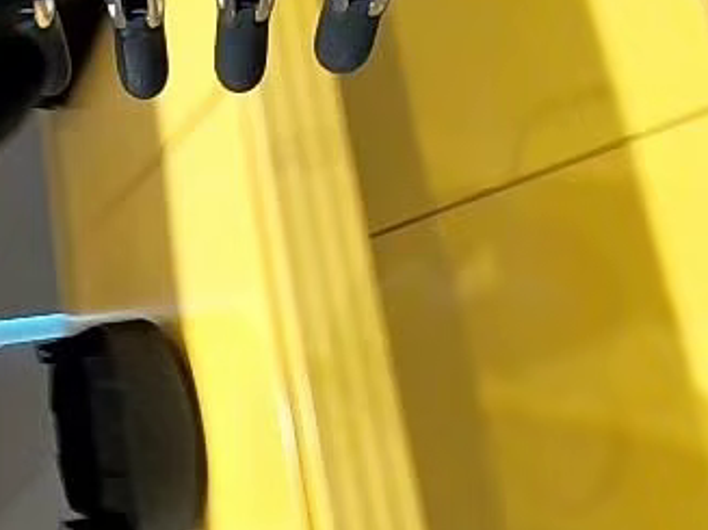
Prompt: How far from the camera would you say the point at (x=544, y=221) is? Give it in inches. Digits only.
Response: 20

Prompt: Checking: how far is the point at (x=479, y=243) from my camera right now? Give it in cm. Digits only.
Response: 53

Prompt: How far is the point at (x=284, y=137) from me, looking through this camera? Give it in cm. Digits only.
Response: 25

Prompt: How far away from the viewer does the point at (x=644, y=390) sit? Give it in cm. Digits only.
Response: 48

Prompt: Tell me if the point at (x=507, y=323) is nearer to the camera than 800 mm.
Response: Yes

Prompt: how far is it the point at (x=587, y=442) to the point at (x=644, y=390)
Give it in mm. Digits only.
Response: 56

